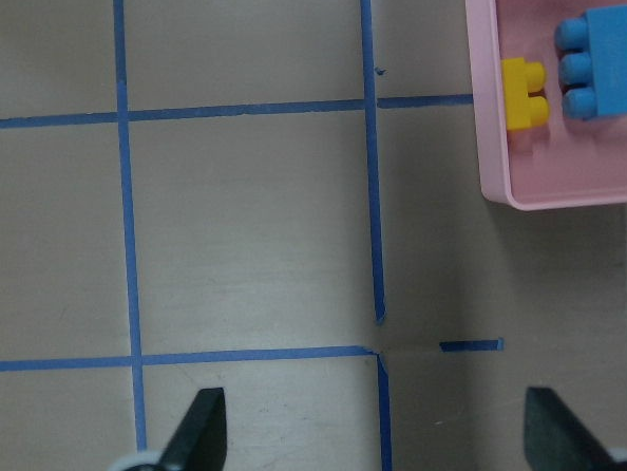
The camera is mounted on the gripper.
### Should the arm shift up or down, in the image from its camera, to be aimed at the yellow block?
Seen from the hand camera, aiming at the yellow block calls for a shift up.

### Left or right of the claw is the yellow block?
To center on the yellow block, the arm must translate right.

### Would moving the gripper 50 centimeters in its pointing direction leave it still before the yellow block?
No

